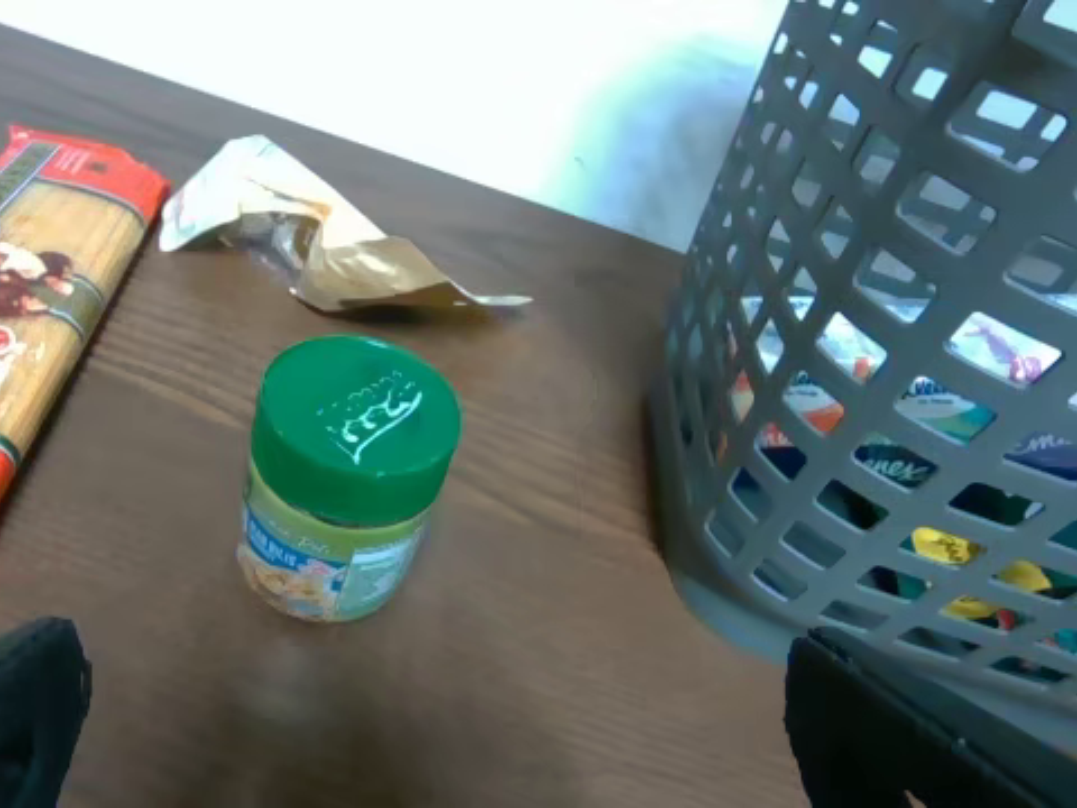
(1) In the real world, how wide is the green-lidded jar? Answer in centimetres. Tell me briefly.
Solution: In reality, the green-lidded jar is 5.8 cm wide.
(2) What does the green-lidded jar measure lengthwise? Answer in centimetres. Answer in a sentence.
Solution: Judging from the image, the green-lidded jar is about 10.1 cm long.
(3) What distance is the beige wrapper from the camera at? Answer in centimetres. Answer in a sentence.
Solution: Seen from the camera, the beige wrapper lies at a depth of 40.7 cm.
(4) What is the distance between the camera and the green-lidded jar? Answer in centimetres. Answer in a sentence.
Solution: The green-lidded jar lies at roughly 22.8 cm from the camera.
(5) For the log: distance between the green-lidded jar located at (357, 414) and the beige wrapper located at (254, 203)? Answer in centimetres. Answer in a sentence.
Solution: distance from the green-lidded jar located at (357, 414) to the beige wrapper located at (254, 203) is roughly 22.7 cm
